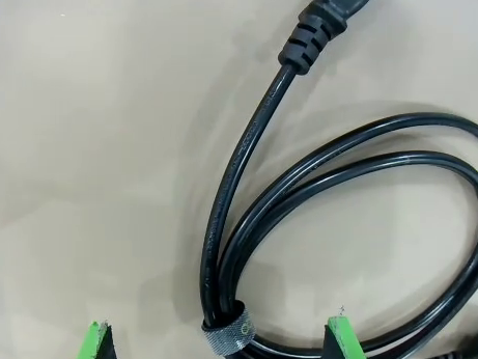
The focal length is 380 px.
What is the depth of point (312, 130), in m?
0.143
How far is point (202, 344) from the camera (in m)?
0.162
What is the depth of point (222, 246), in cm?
15.0
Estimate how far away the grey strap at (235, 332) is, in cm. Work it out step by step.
True span ≈ 1.9 cm
Opposite edges: (211, 346), (252, 324)
Span in pixels = √((252 - 211)² + (346 - 324)²) = 47 px
Depth = focal length · true span / span in pixels = 380 · 1.9 / 47 = 15.4 cm
